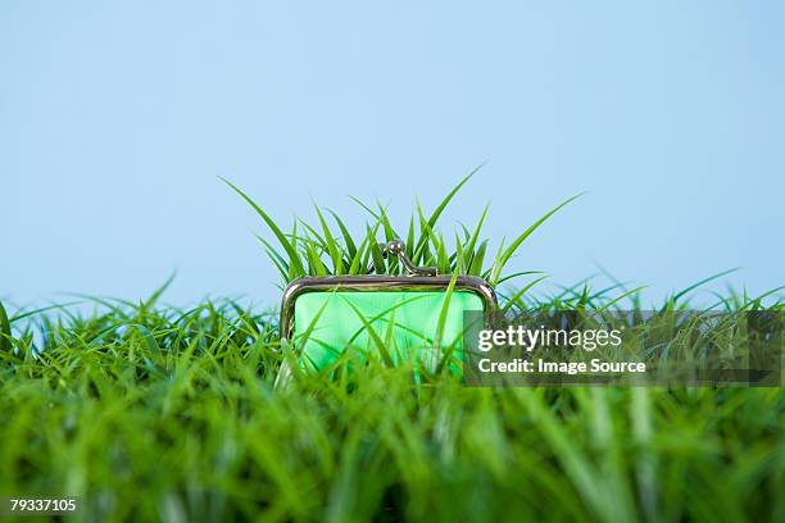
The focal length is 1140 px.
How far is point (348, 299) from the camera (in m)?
0.434
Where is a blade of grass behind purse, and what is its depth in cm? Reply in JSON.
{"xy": [275, 231], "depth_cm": 50.2}
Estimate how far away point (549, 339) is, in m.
0.418
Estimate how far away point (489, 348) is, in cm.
39.6
